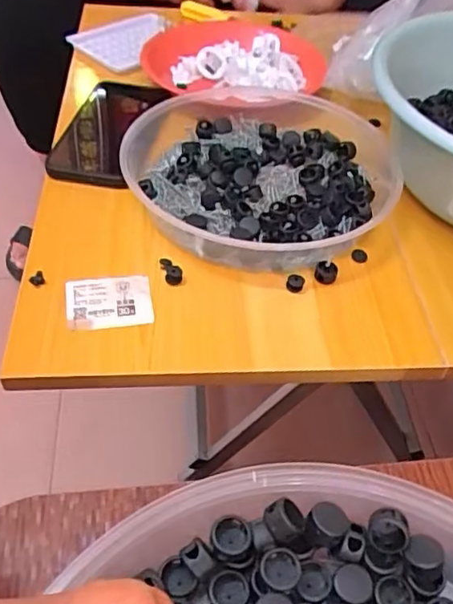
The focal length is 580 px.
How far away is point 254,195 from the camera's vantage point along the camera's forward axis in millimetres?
498

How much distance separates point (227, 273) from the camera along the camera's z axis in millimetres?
447

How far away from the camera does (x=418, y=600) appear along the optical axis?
9.19 inches

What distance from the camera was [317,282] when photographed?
0.44 meters

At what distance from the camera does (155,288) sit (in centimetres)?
44.8

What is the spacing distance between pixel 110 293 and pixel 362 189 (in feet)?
0.76

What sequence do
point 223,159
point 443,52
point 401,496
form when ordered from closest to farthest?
point 401,496 → point 223,159 → point 443,52

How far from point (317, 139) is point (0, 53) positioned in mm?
543

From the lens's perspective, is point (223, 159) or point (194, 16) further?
point (194, 16)

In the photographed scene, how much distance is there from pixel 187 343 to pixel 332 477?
23.3 cm

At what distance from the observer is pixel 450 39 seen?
56.8 cm

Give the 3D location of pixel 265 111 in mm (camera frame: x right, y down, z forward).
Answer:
(39, -186, 586)

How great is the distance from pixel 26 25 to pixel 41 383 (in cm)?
58.3

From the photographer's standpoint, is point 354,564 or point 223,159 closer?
point 354,564

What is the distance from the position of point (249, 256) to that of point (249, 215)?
5.0 centimetres

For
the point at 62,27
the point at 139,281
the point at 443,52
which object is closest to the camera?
the point at 139,281

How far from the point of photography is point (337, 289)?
1.448ft

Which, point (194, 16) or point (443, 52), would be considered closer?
point (443, 52)

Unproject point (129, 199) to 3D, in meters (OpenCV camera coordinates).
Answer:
(-0.084, -0.088, 0.515)

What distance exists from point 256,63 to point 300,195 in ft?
0.76

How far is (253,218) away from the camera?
472mm

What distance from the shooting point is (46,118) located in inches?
36.40

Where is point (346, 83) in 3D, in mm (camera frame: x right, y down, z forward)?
(125, -226, 616)
